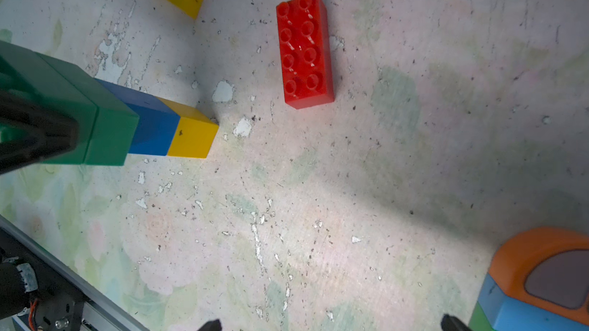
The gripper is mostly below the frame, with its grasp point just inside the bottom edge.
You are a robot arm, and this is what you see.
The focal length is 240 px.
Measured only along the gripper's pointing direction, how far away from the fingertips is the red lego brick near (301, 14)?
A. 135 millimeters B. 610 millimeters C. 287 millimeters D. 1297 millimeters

A. 135 millimeters

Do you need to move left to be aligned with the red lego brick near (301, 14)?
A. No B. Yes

B. Yes

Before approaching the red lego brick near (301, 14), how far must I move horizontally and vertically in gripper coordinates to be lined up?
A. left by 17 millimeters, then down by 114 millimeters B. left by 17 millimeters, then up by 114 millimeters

B. left by 17 millimeters, then up by 114 millimeters

